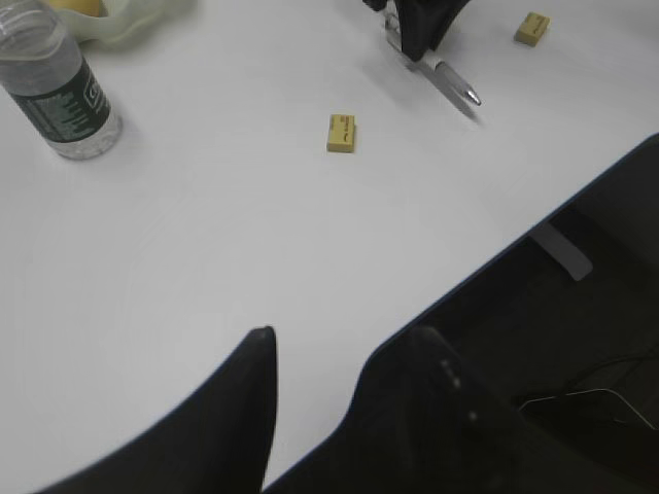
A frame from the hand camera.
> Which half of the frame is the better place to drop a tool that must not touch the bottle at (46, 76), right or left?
Right.
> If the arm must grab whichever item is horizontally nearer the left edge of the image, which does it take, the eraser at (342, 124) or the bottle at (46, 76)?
The bottle.
